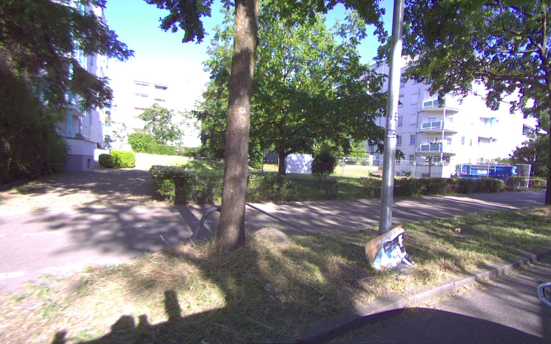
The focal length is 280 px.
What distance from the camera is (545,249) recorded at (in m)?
5.55

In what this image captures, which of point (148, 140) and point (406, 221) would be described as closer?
point (406, 221)

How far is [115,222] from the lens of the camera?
571 centimetres

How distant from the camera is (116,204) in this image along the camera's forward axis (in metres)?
7.42

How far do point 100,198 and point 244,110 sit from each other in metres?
6.63

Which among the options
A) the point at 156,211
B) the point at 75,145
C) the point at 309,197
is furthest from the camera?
the point at 75,145

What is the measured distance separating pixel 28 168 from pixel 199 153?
3475 centimetres

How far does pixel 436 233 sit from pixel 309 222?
281cm

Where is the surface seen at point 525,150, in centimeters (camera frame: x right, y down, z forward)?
(2443, -221, 2789)

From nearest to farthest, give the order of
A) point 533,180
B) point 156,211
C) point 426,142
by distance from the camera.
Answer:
1. point 156,211
2. point 533,180
3. point 426,142

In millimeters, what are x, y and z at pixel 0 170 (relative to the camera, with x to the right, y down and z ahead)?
(-8839, -122, 9020)

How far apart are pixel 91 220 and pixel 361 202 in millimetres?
8436

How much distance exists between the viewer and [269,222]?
21.8 ft

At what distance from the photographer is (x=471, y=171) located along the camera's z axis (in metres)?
24.3

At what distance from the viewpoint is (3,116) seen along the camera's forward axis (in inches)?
315

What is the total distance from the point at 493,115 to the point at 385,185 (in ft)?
157

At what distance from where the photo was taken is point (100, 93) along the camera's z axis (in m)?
8.97

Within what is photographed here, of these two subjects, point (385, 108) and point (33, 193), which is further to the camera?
point (33, 193)

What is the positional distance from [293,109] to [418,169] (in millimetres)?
33374

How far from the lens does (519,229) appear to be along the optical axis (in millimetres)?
6770

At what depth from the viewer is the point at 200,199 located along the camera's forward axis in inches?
354

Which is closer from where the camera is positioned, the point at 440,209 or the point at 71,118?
the point at 440,209

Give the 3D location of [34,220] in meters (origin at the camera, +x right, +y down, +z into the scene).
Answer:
(-4.72, 0.87, 5.48)
